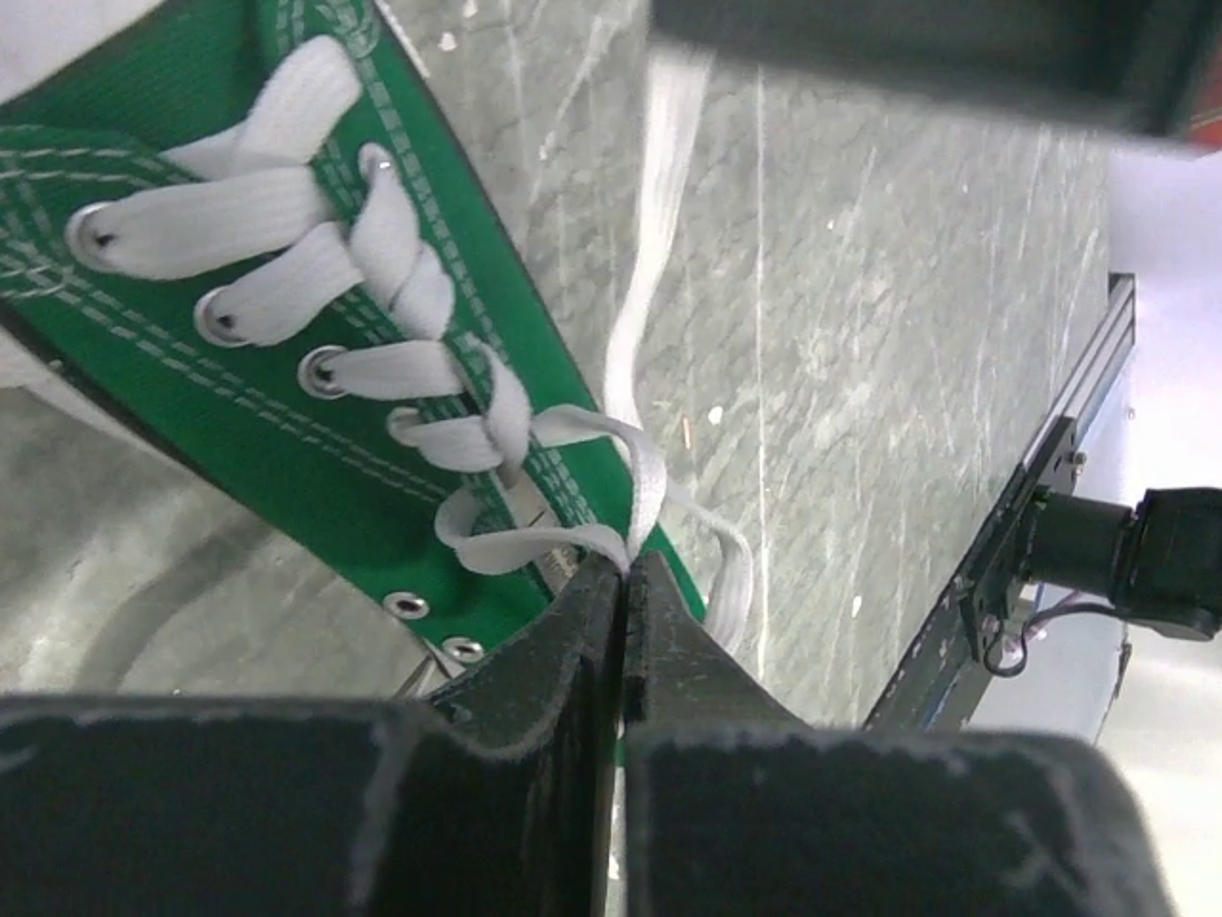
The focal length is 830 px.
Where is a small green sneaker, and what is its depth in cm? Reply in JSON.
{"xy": [209, 220], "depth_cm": 11.1}
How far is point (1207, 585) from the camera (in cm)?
46.7
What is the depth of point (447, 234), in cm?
15.4
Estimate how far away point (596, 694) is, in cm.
8.3
